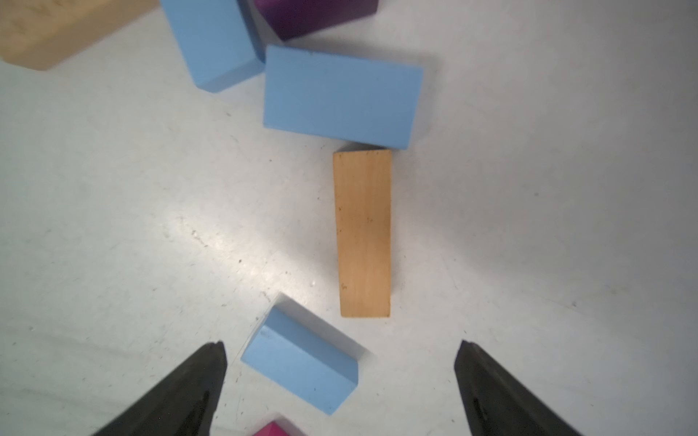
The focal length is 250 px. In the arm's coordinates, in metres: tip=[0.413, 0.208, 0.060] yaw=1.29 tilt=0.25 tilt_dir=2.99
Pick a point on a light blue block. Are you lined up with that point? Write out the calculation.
Light blue block: at (333, 96)
Spot straight below the gripper: (346, 318)
Gap right in the picture ≈ -0.006 m
Gap up in the picture ≈ 0.092 m
Picture right, in the arm's axes = (cos(yaw), sin(yaw)) = (cos(1.29), sin(1.29)) = (0.277, 0.961)
Picture up, in the arm's axes = (-sin(yaw), cos(yaw)) = (-0.961, 0.277)
Move = gap right × picture right + gap up × picture up = -0.006 × (0.277, 0.961) + 0.092 × (-0.961, 0.277) = (-0.090, 0.020) m
Goal = tip + move = (0.413, 0.208) + (-0.090, 0.020) = (0.323, 0.228) m
Distance to move = √((-0.090)² + 0.020²) = 0.092 m
Lined up (within 0.02 m)? 0.092 ≥ 0.02, so no
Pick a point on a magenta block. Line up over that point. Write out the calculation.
Magenta block: at (294, 19)
Spot straight below the gripper: (346, 318)
Gap right in the picture ≈ -0.020 m
Gap up in the picture ≈ 0.117 m
Picture right, in the arm's axes = (cos(yaw), sin(yaw)) = (cos(1.29), sin(1.29)) = (0.277, 0.961)
Picture up, in the arm's axes = (-sin(yaw), cos(yaw)) = (-0.961, 0.277)
Move = gap right × picture right + gap up × picture up = -0.020 × (0.277, 0.961) + 0.117 × (-0.961, 0.277) = (-0.118, 0.013) m
Goal = tip + move = (0.413, 0.208) + (-0.118, 0.013) = (0.295, 0.221) m
Distance to move = √((-0.118)² + 0.013²) = 0.119 m
Lined up already (within 0.02 m)? 0.119 ≥ 0.02, so no
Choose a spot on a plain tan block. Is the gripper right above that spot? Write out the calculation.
Plain tan block: at (362, 168)
Spot straight below the gripper: (346, 318)
Gap right in the picture ≈ 0.006 m
Gap up in the picture ≈ 0.066 m
Picture right, in the arm's axes = (cos(yaw), sin(yaw)) = (cos(1.29), sin(1.29)) = (0.277, 0.961)
Picture up, in the arm's axes = (-sin(yaw), cos(yaw)) = (-0.961, 0.277)
Move = gap right × picture right + gap up × picture up = 0.006 × (0.277, 0.961) + 0.066 × (-0.961, 0.277) = (-0.062, 0.024) m
Goal = tip + move = (0.413, 0.208) + (-0.062, 0.024) = (0.351, 0.232) m
Distance to move = √((-0.062)² + 0.024²) = 0.066 m
Lined up (within 0.02 m)? 0.066 ≥ 0.02, so no
